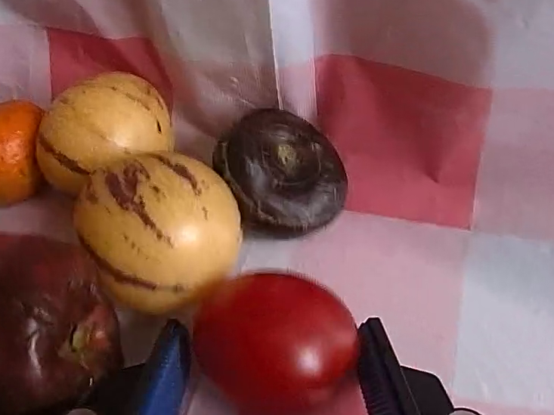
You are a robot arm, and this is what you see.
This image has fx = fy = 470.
Input: will need to grip the red tomato, how wide is it
Output: 39 mm
Input: From the camera, how far is the red tomato?
Output: 98 mm
